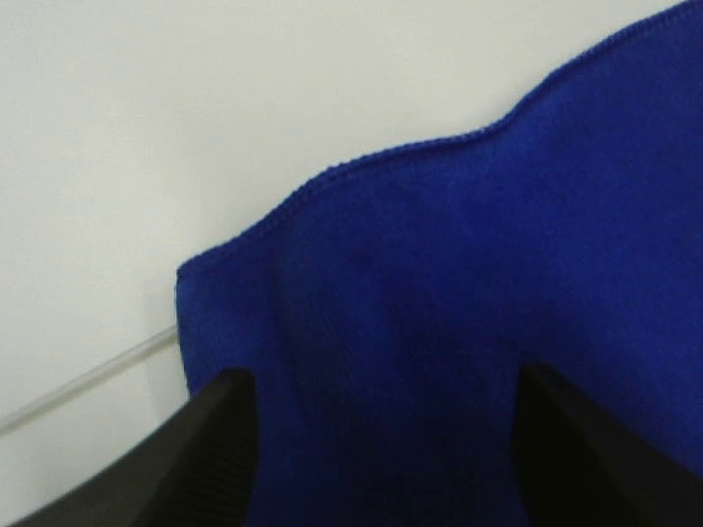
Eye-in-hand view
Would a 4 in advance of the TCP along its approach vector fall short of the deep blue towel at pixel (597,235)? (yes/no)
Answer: no
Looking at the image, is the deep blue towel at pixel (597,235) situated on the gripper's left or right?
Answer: right
